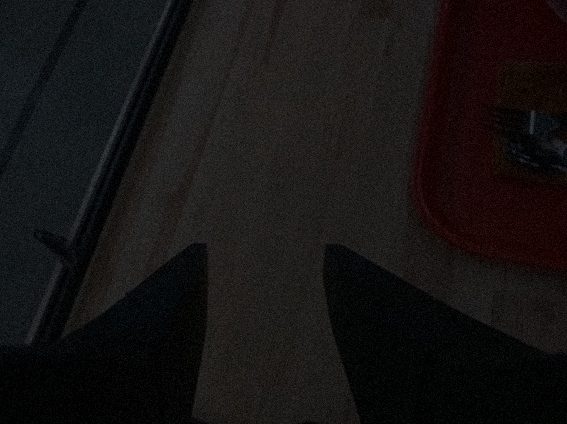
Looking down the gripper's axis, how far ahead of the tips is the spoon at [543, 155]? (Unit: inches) 10.4 inches
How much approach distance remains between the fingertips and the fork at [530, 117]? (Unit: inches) 11.3 inches
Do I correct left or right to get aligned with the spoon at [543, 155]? right
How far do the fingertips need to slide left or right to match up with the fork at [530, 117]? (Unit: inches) 10.3 inches to the right
